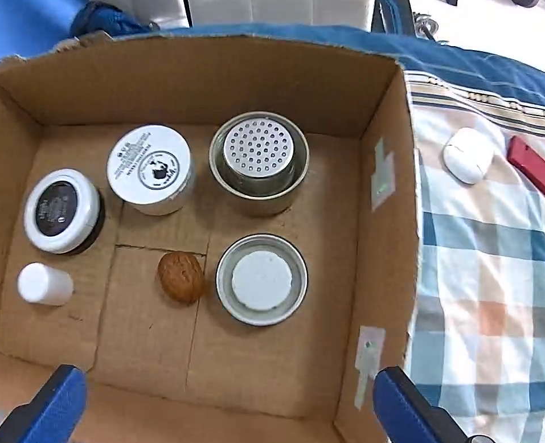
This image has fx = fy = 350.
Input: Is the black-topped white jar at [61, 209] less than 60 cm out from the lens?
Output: yes
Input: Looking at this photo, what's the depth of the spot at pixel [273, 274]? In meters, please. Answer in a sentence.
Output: Along the camera's viewing axis, the spot at pixel [273, 274] is 0.244 m out.
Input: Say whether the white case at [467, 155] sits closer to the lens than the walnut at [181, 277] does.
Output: no
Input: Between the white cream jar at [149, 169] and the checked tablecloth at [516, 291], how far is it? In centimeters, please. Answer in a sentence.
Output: The Euclidean distance from the checked tablecloth at [516, 291] to the white cream jar at [149, 169] measures 33.7 cm.
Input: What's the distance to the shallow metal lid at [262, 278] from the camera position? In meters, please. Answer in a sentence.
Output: The shallow metal lid at [262, 278] is at a depth of 0.243 m.
